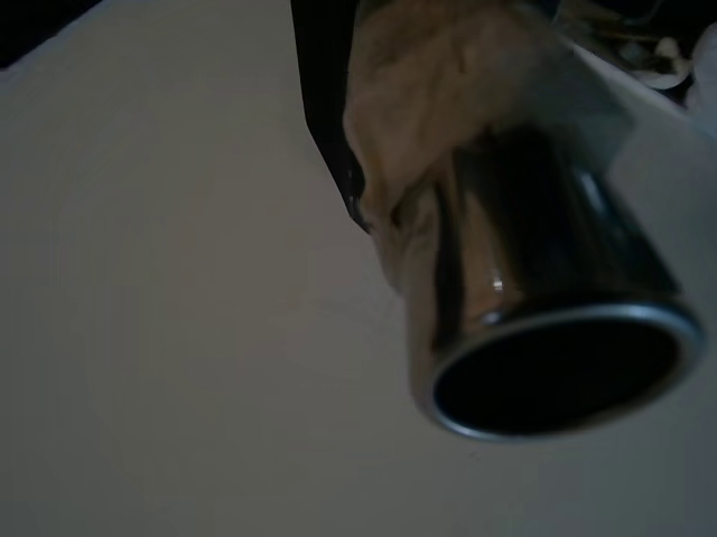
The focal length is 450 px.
Compute the depth of point (404, 209) in camera coordinates.

6.8 centimetres.

Find the depth of the spot located at (527, 291).

5.1 centimetres.

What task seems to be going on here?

Wiping a shiny surface with cloth

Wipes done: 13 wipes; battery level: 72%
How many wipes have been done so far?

So far, 13 wipes have been done.

how far away is point (450, 134) from the camera in this shot

6.1 centimetres.

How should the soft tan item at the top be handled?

Grip a fold gently

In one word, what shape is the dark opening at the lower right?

Oval

